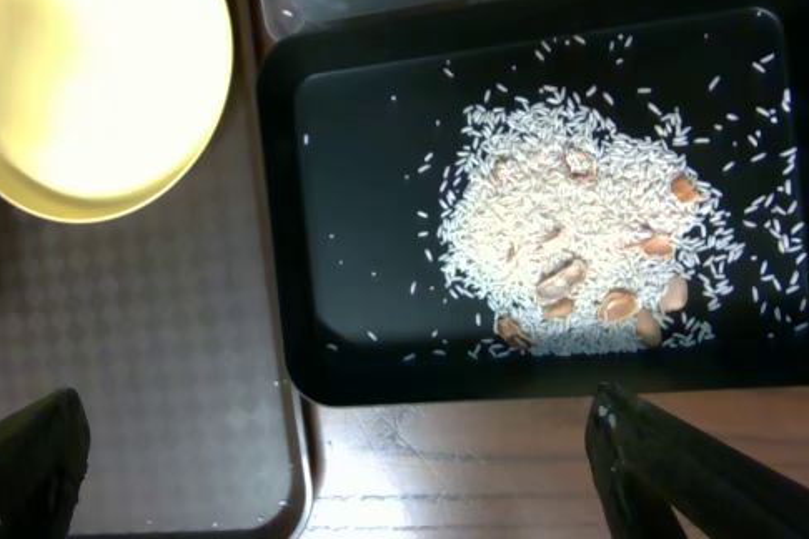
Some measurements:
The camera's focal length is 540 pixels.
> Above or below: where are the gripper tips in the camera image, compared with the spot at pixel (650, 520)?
above
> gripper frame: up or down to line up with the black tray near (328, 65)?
up
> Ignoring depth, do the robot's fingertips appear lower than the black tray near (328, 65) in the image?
yes
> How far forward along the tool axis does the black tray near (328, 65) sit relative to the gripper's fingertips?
0.235m
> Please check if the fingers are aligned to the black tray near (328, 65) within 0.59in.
no
